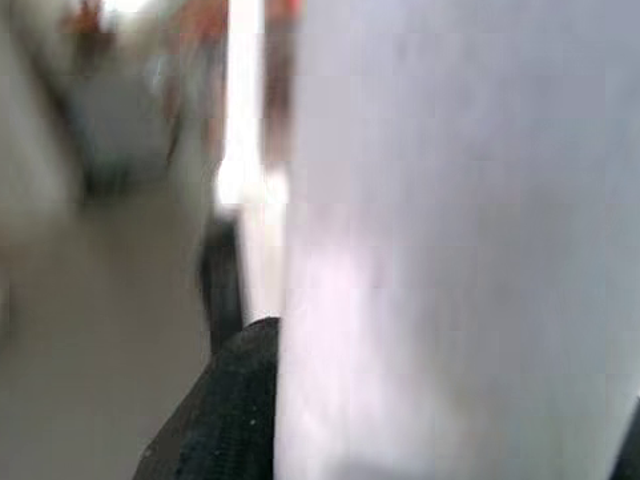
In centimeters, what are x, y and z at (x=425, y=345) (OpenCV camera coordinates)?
(1.1, 1.1, 5.6)

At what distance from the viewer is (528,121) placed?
0.054 metres

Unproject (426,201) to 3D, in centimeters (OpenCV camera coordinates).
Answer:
(1.2, -0.4, 5.8)

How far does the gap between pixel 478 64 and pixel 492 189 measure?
13 millimetres

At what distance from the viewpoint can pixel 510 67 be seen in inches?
2.12

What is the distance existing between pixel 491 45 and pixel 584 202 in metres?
0.019

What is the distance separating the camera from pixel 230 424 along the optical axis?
2.46 inches

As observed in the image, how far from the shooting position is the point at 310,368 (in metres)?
0.057

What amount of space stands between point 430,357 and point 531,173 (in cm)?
2.2

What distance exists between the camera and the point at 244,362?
71mm

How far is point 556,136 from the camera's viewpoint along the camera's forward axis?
55mm

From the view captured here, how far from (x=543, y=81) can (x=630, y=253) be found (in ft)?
0.072

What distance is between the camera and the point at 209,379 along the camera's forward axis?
2.82 inches

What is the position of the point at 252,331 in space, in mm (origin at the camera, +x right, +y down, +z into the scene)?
(-10, 14, 79)

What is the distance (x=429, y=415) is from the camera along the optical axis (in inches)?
2.15

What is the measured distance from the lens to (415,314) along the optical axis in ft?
0.186
